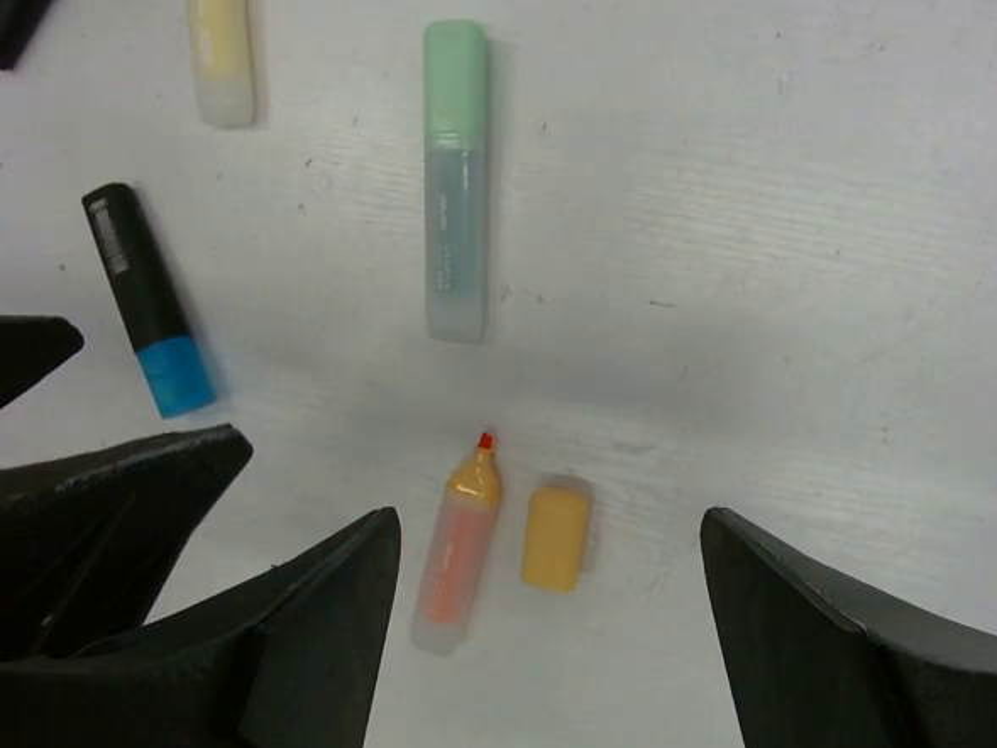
Would a move to the left bring the gripper in line with the mint pen at (457, 60)? Yes or no? Yes.
How far left/right must the TCP travel to sit in line with the blocky bright blue cap? Tell me briefly. My estimate is 167 mm to the left.
Tell me the along-axis distance from the gripper's tips to the mint pen at (457, 60). Tell me briefly. About 175 mm.
From this vantage point, how far off is the blocky bright blue cap? Tell me briefly. The depth is 293 mm.
